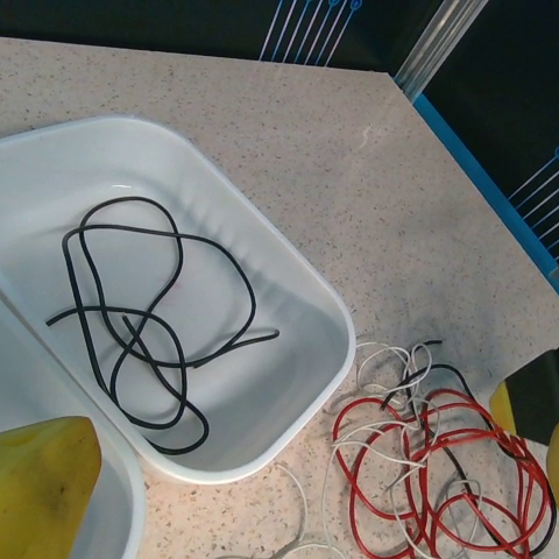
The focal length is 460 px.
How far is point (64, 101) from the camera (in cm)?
38.8
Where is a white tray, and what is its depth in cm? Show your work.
Pixel: (341, 351)
Endpoints: (23, 134), (294, 436)
Apparent size = √((294 - 23)² + (436 - 134)²) = 406 px
Real size ≈ 24.5 cm
Distance = focal length × real size / apparent size = 460 × 24.5 / 406 = 27.8 cm
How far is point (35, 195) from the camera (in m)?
0.306
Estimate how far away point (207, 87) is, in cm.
48.6
